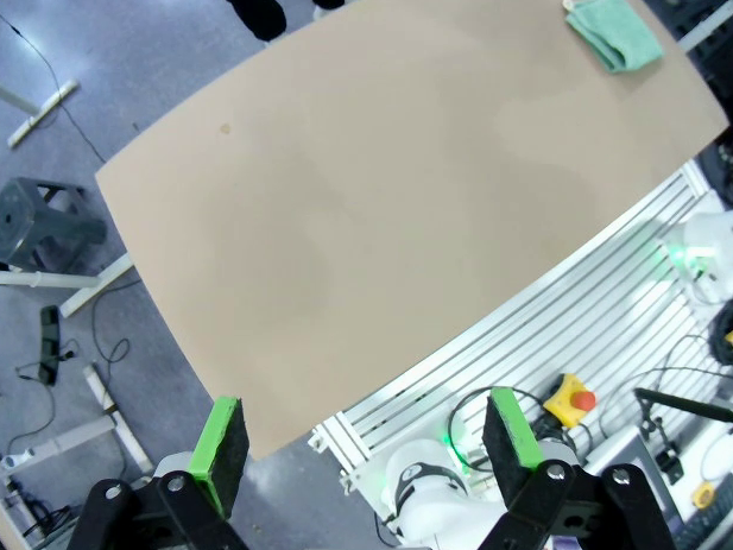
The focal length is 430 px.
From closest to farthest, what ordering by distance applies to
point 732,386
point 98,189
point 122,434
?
point 732,386, point 122,434, point 98,189

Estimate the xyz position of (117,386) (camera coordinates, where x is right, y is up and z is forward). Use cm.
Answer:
(-103.9, -45.9, 154.7)

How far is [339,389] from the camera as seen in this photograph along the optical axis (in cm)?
65.3

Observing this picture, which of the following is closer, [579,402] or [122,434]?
[579,402]

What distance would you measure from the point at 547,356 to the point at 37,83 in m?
2.561

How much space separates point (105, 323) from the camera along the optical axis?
156.4 cm

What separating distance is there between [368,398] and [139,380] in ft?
3.962

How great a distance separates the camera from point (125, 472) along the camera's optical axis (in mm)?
1509

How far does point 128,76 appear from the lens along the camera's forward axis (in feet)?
5.353

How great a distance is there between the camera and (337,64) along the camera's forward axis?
0.688 meters

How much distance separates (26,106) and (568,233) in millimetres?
2231

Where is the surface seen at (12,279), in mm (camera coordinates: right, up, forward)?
(-1091, -6, 1010)

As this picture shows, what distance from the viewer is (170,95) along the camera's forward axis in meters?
1.620

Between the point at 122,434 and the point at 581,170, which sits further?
the point at 122,434

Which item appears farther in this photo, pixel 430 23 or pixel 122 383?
pixel 122 383

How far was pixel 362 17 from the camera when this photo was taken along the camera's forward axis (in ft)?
2.278

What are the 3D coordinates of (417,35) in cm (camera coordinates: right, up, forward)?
(9.2, 43.2, 69.1)

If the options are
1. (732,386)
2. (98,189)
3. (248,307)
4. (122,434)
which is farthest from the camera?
(98,189)

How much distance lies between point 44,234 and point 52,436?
3.284ft

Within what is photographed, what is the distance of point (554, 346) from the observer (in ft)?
2.604

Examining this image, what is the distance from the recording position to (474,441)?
0.774 meters

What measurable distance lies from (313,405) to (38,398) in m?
1.749

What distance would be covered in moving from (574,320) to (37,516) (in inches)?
101.16
